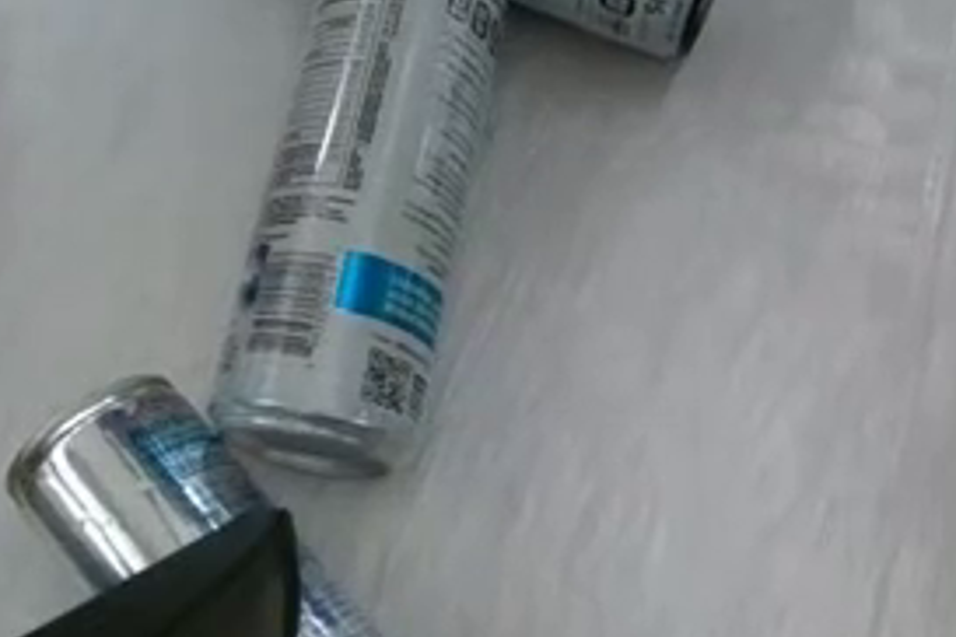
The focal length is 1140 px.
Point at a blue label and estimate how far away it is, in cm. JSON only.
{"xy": [386, 292], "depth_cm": 30.3}
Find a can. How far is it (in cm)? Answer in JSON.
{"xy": [127, 484], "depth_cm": 29.8}
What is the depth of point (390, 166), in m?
0.314
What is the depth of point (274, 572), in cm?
9.6
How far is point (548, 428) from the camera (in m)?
0.348
